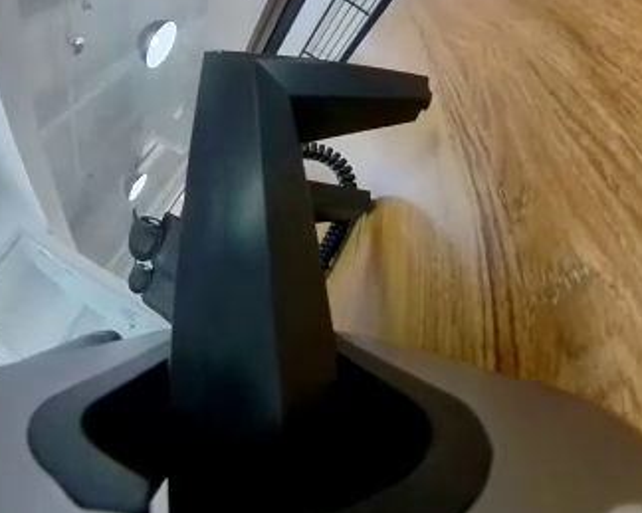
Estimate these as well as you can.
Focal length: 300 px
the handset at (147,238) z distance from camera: 50.5 in
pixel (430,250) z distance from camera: 5.6 in
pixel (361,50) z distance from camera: 18.9 in
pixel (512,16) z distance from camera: 5.3 in
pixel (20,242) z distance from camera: 84.8 in
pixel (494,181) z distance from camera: 4.8 in
